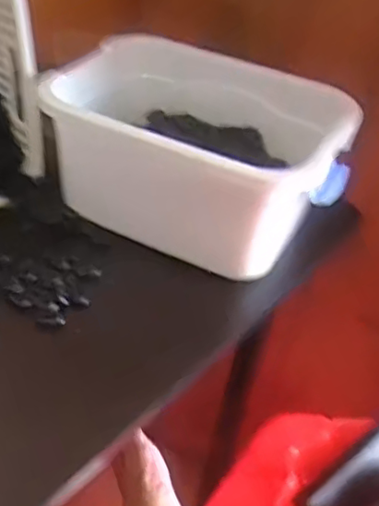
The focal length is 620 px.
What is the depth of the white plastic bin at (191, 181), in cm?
57.2
